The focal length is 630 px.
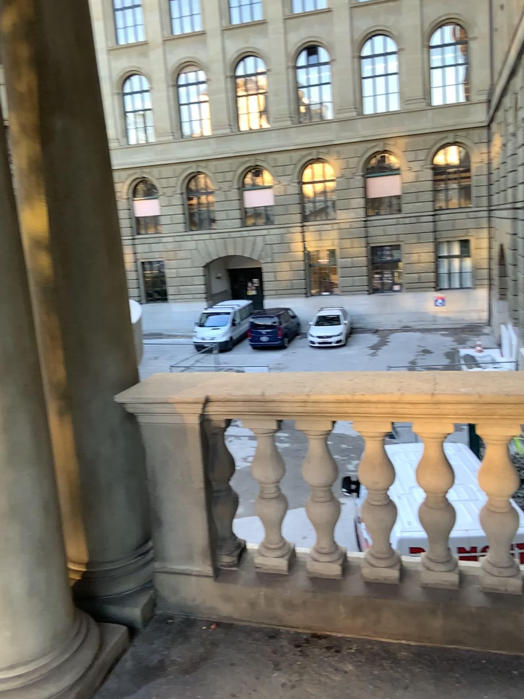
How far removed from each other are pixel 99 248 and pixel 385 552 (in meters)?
1.70

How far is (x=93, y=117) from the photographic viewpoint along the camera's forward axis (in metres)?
2.55

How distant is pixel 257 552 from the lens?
268 cm

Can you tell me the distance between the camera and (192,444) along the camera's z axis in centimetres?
257

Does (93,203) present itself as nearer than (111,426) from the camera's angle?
Yes

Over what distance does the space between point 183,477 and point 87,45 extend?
5.86 feet

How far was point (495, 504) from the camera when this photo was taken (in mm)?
2369

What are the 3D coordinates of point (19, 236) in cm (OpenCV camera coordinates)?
(-82, -38, 213)

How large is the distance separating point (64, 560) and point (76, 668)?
36 cm

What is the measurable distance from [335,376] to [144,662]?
1.31 meters

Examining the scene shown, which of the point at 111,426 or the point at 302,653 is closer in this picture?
the point at 302,653

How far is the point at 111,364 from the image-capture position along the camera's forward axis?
268cm

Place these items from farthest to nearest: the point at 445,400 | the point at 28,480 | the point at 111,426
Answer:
the point at 111,426
the point at 445,400
the point at 28,480

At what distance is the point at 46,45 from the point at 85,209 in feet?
2.09

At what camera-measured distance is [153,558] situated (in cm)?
286

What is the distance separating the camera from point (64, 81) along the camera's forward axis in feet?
8.06

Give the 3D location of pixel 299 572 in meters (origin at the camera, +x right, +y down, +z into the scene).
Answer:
(0.15, 0.92, 2.63)

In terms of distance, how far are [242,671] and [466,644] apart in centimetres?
84

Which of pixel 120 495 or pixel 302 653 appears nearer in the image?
pixel 302 653

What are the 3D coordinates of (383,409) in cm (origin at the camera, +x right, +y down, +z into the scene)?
(45, 22, 234)

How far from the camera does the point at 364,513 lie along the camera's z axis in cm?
255

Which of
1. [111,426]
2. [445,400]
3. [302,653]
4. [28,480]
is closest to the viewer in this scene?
[28,480]

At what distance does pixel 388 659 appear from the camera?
7.86 feet
